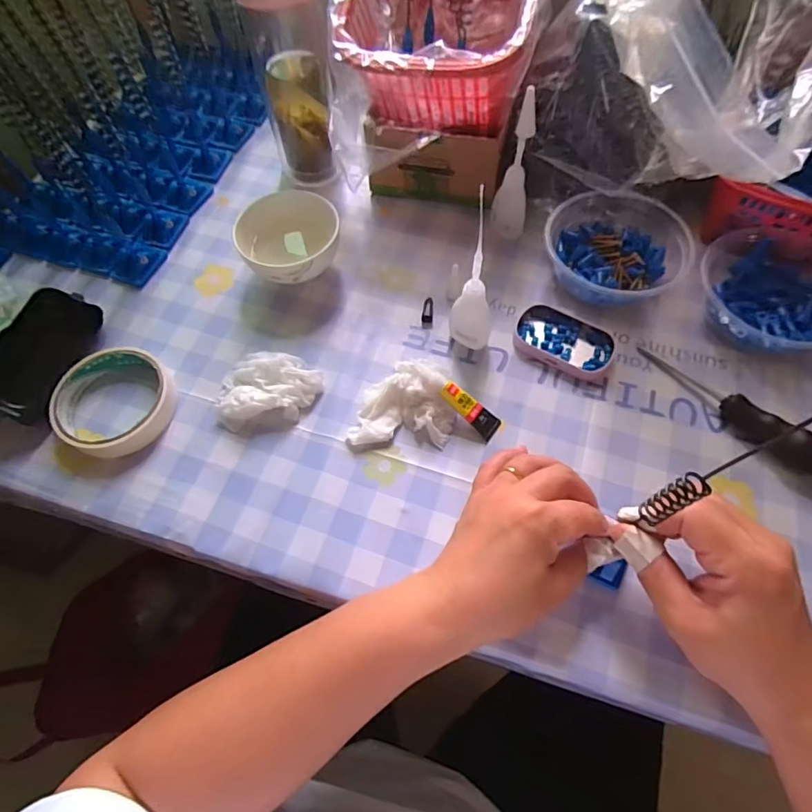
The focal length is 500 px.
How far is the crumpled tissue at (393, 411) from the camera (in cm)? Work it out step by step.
Opposite edges: (347, 431), (452, 431)
Real span ≈ 7.9 cm
Span in pixels = 452 - 347 = 105 px
Distance from the camera = focal length * real span / span in pixels = 500 * 7.9 / 105 = 37.6 cm
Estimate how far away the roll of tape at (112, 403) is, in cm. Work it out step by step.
Opposite edges: (49, 403), (176, 403)
Real span ≈ 9.8 cm
Span in pixels = 176 - 49 = 127 px
Distance from the camera = focal length * real span / span in pixels = 500 * 9.8 / 127 = 38.6 cm
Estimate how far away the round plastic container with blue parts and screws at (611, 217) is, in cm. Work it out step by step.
Opposite edges: (545, 248), (696, 248)
Real span ≈ 12.9 cm
Span in pixels = 696 - 545 = 151 px
Distance from the camera = focal length * real span / span in pixels = 500 * 12.9 / 151 = 42.7 cm
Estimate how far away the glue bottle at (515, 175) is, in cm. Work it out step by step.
Opposite edges: (527, 86), (510, 240)
Real span ≈ 12.9 cm
Span in pixels = sqrt((527 - 510)^2 + (240 - 86)^2) = 155 px
Distance from the camera = focal length * real span / span in pixels = 500 * 12.9 / 155 = 41.6 cm
